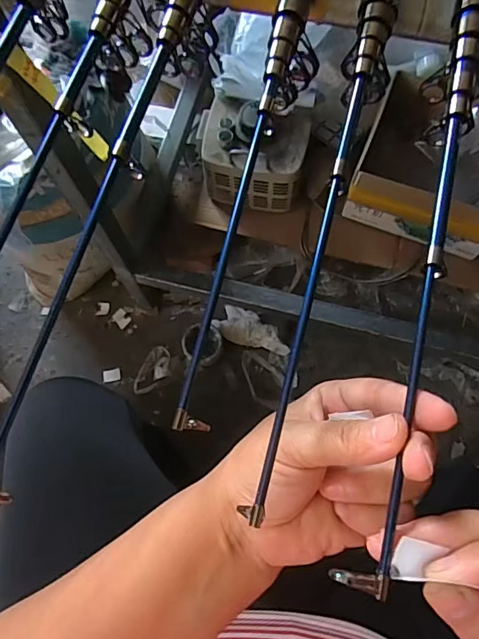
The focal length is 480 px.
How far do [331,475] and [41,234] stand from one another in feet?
2.526

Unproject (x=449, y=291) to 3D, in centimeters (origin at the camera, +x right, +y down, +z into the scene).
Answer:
(44.9, -6.0, 103.3)

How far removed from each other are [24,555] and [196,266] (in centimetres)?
65.2

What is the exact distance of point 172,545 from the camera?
9.11 inches

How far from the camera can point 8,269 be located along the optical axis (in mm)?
1091

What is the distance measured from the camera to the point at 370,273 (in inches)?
41.29

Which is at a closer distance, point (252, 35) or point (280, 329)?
point (252, 35)

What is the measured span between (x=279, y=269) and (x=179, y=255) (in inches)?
8.65

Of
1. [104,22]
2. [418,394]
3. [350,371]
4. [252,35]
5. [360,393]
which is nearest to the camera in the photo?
[418,394]

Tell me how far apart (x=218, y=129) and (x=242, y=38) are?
0.151 m

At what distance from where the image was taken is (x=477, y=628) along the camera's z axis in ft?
0.543

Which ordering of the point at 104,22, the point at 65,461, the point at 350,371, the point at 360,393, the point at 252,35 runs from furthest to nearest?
the point at 350,371
the point at 252,35
the point at 65,461
the point at 104,22
the point at 360,393

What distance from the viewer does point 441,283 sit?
3.386ft

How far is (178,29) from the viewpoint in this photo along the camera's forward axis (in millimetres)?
248

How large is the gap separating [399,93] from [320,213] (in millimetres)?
251

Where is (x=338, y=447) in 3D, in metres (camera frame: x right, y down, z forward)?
(0.040, 0.052, 0.197)

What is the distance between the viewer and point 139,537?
0.789 ft

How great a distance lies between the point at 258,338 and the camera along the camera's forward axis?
1.029 meters

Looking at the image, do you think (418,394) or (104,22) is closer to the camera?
(418,394)

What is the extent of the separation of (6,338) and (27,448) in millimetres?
639

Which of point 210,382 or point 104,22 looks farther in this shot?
point 210,382

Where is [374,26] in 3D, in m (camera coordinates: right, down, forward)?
(0.068, -0.148, 0.243)

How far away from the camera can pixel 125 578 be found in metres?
0.229
